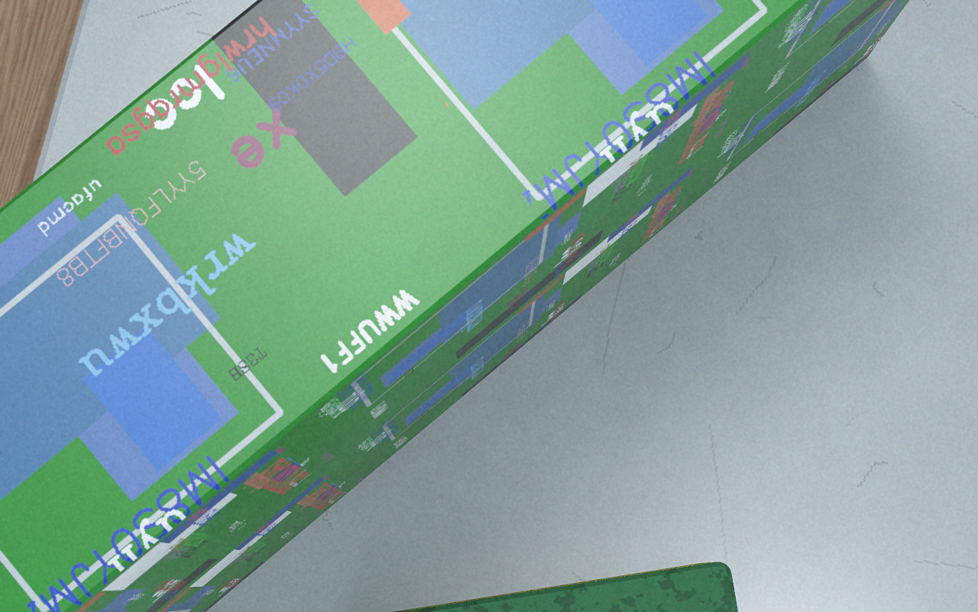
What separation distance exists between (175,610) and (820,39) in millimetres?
183

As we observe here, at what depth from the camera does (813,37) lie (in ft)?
1.350

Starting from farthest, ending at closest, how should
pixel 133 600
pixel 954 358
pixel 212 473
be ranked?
pixel 954 358, pixel 133 600, pixel 212 473

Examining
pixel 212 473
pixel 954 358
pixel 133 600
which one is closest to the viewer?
pixel 212 473

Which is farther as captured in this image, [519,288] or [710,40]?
[519,288]

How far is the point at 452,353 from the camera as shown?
0.428m

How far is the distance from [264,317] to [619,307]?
20.7cm

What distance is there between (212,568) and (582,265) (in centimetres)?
10.2

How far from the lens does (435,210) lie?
0.348 metres

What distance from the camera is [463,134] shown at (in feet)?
1.147

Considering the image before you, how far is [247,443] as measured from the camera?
343mm

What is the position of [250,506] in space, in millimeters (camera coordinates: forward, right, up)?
(398, -44, -37)

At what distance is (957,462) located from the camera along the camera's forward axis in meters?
0.537

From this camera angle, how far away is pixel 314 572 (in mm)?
534

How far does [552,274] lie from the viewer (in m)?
0.437

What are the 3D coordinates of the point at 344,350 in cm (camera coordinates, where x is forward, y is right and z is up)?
(34.5, -2.3, -0.7)

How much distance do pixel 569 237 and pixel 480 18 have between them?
0.062m

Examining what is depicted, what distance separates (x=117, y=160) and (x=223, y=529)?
0.271ft

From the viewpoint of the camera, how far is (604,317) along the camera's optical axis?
1.776 feet

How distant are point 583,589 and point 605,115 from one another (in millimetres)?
176

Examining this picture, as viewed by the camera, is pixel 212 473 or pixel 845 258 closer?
pixel 212 473

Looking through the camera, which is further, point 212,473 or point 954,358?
point 954,358

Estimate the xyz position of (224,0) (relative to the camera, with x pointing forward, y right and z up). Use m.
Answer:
(0.551, -0.067, 0.078)
